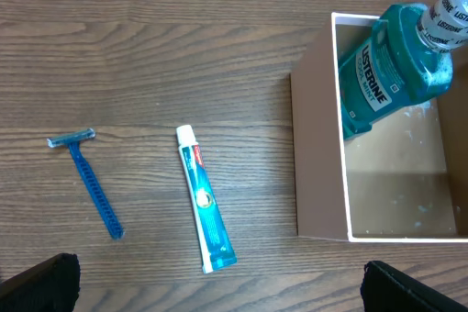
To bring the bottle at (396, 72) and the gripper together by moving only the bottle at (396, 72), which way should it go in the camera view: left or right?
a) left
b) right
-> a
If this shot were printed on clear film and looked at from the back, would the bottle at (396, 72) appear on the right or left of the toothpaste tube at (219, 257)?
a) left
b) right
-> a
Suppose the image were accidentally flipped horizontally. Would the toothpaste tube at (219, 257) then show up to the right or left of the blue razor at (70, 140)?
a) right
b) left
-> b
